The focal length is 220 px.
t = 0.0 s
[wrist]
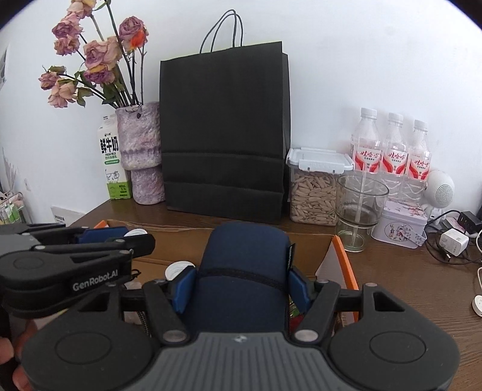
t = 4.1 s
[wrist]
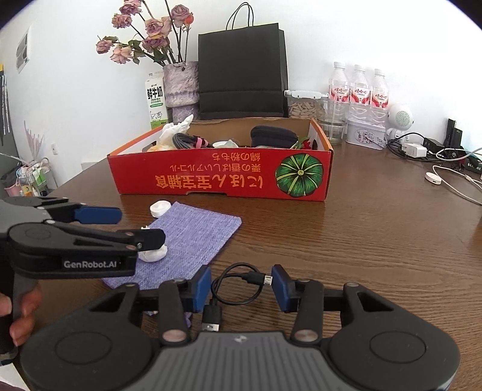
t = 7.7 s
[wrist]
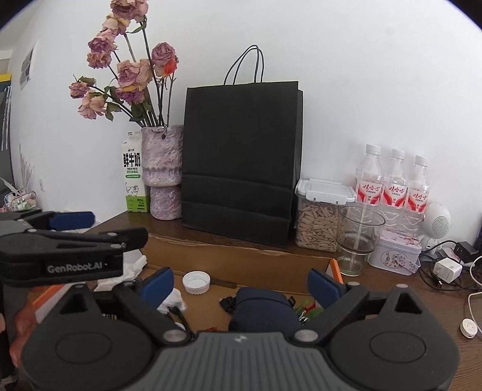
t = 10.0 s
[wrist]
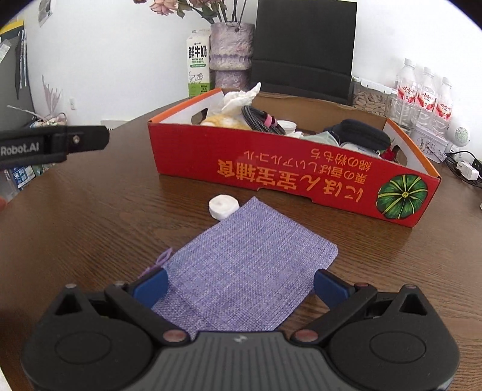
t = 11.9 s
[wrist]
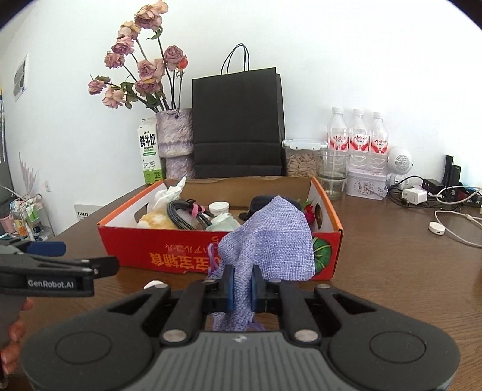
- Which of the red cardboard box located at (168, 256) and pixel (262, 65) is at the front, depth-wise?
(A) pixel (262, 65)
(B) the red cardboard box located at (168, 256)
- B
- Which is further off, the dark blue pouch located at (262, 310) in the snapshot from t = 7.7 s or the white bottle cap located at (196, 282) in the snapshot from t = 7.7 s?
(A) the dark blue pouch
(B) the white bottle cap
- B
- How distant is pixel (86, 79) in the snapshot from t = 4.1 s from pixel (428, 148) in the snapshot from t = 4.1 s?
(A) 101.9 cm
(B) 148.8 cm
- B
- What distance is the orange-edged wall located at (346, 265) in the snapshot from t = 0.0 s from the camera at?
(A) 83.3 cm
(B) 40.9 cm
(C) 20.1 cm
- C
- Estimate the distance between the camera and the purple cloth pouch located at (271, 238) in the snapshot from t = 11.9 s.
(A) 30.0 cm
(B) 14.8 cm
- B
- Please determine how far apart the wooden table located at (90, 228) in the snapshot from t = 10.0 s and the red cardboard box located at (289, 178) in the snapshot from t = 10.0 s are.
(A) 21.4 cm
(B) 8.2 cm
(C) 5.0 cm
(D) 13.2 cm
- A
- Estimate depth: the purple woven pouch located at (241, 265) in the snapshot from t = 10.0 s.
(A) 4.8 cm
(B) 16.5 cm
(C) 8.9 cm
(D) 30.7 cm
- B
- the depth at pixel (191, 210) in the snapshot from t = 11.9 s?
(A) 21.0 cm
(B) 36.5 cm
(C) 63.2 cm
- B
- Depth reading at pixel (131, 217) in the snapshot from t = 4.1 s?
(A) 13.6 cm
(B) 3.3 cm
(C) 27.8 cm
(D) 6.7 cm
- C
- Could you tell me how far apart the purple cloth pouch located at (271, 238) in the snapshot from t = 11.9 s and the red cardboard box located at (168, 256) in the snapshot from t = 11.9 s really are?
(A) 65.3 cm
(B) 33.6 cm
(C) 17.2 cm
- C
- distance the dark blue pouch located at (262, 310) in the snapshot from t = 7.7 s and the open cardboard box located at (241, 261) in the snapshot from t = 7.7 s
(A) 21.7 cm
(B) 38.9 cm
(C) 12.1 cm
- C
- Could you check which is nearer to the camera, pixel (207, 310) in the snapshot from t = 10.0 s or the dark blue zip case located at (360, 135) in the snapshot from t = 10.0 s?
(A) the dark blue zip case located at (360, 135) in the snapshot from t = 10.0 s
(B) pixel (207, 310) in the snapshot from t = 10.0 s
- B
